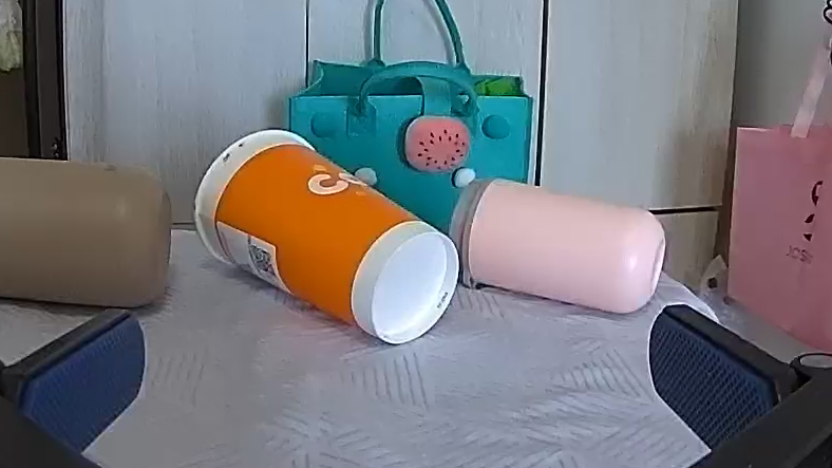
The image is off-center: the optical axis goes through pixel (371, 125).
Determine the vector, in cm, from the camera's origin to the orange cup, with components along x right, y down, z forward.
[-4.0, 4.0, 38.4]
